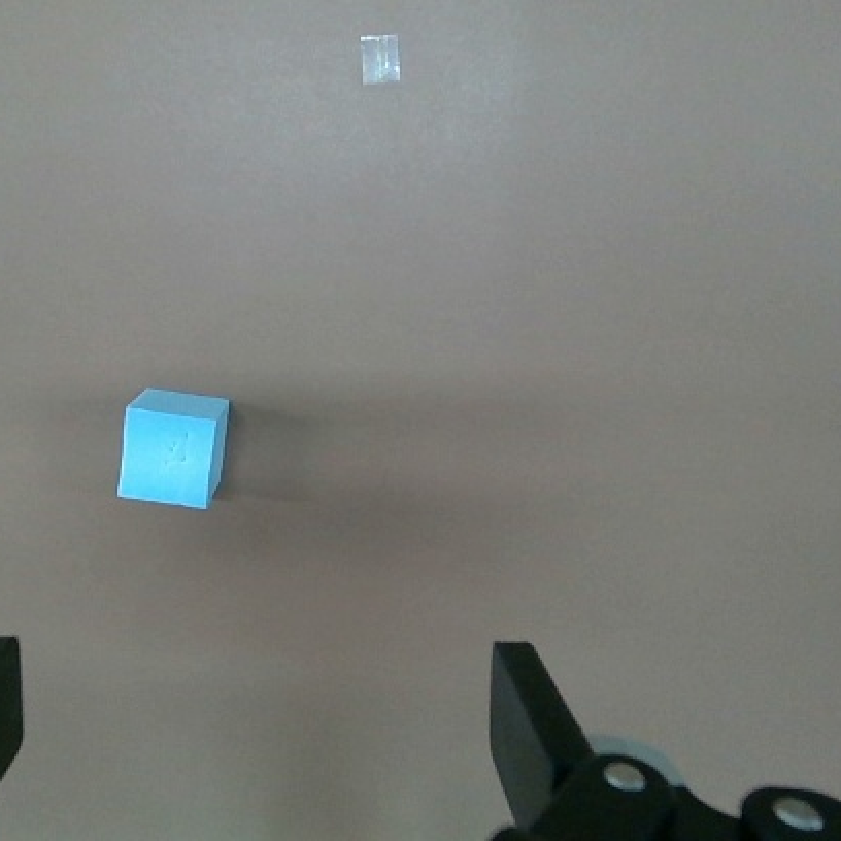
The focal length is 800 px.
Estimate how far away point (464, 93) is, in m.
0.518
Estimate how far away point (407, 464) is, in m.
0.564
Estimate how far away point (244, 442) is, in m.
0.566
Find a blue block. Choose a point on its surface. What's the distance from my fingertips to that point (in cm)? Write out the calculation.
Where the fingertips would meet: at (259, 657), depth: about 16.4 cm
Blue block: at (172, 458), depth: about 51.0 cm
Forward = object depth - fingertip depth = 51.0 - 16.4 = 34.6 cm
Right of the fingertips: about -7.7 cm
Down from the fingertips: about 0.4 cm
Distance = sqrt(forward^2 + right^2 + down^2) = sqrt(34.6^2 + (-7.7)^2 + 0.4^2) = 35.4 cm
